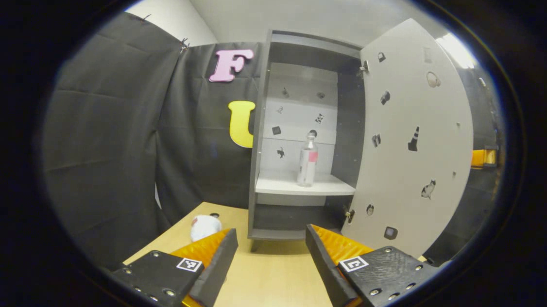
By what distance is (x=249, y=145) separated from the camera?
920mm

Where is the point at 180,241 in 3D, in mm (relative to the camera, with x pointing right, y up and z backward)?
(-417, -456, -498)

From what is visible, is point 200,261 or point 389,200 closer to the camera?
point 200,261

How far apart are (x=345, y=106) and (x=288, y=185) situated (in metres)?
0.498

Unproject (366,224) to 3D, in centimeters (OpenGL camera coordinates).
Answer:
(29.4, -25.6, -37.7)

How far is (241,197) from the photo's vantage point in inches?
37.74

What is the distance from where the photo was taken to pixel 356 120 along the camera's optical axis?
55.3 centimetres

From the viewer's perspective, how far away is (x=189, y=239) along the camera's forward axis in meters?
0.533

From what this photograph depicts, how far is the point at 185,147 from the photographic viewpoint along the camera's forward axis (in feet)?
3.012

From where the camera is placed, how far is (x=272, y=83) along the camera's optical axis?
73.9cm

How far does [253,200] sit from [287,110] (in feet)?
1.702

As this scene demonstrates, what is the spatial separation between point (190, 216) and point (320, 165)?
81.1 centimetres

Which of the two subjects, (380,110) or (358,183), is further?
(358,183)

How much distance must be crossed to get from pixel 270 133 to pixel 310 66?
483 millimetres

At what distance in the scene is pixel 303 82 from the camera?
2.436 ft

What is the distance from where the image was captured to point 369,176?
1.407ft

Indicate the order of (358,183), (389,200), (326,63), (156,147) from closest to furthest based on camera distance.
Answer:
(389,200) → (358,183) → (326,63) → (156,147)

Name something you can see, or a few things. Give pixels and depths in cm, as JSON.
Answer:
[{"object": "bottle", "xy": [306, 161], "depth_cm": 53.7}]
